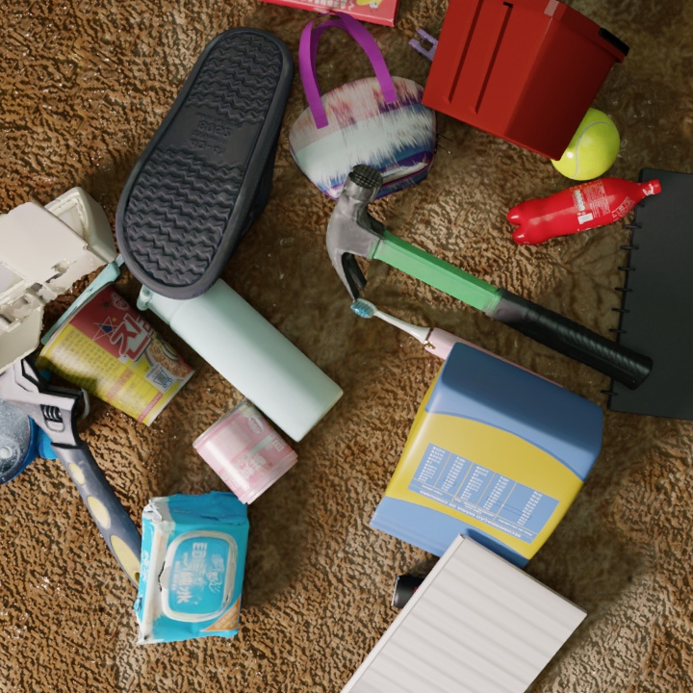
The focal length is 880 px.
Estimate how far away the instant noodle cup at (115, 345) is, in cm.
81.3
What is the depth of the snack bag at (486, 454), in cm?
81.8
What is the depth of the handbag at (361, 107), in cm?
81.4
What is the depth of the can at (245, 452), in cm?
82.5
